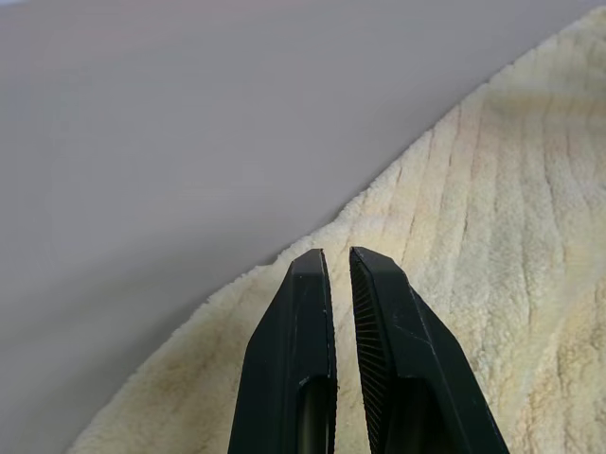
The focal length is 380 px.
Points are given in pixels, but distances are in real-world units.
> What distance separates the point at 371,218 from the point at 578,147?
5.5in
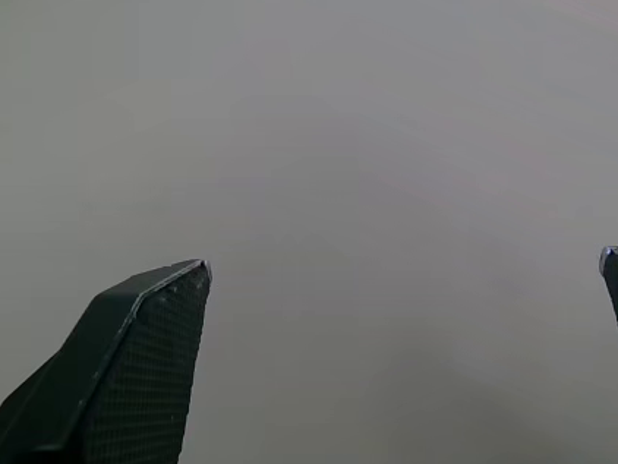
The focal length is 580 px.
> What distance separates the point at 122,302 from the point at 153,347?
0.3in
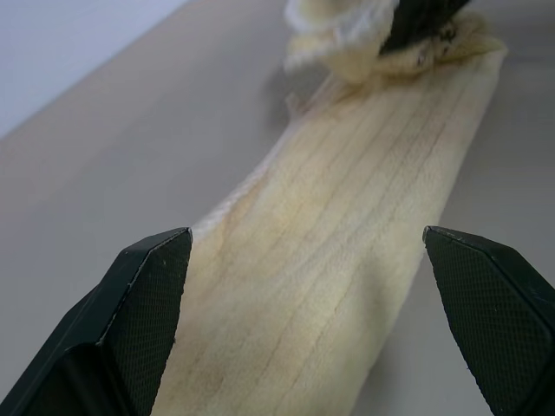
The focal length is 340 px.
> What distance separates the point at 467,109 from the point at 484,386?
6.5in
